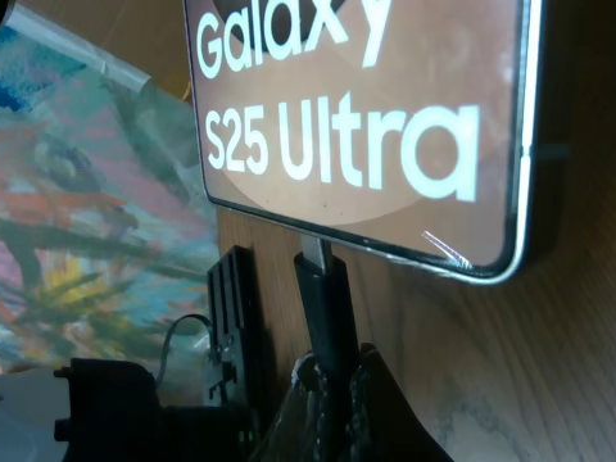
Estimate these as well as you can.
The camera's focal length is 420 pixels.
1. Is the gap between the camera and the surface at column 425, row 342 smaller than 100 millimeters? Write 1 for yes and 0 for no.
0
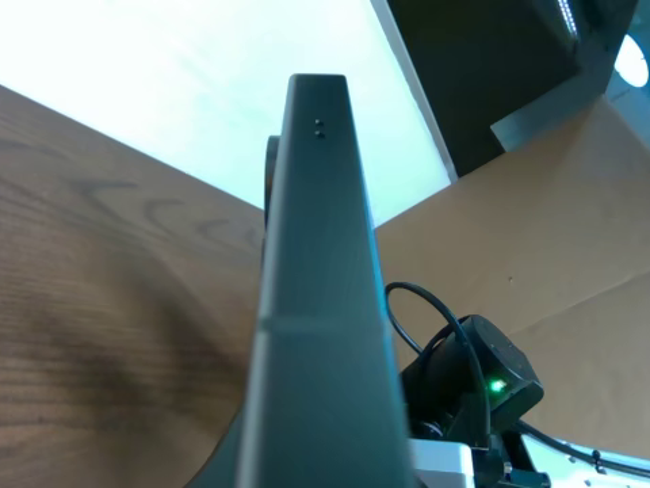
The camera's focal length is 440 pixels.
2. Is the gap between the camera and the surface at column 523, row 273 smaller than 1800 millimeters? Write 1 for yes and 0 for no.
1
